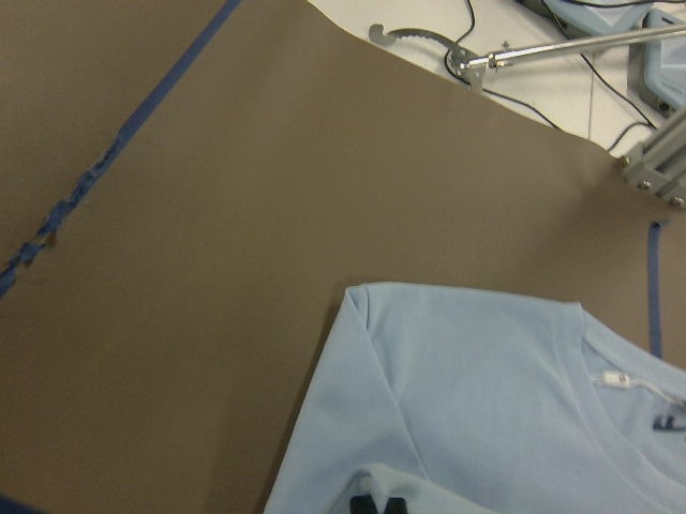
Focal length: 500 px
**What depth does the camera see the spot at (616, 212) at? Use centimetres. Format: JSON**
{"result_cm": 42.5}

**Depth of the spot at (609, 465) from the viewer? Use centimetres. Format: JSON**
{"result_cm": 31.0}

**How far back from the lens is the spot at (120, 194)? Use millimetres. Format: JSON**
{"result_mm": 307}

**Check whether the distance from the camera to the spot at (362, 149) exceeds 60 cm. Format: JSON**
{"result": false}

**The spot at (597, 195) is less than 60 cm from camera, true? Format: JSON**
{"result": true}

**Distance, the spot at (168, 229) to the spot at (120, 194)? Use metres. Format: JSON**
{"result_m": 0.038}

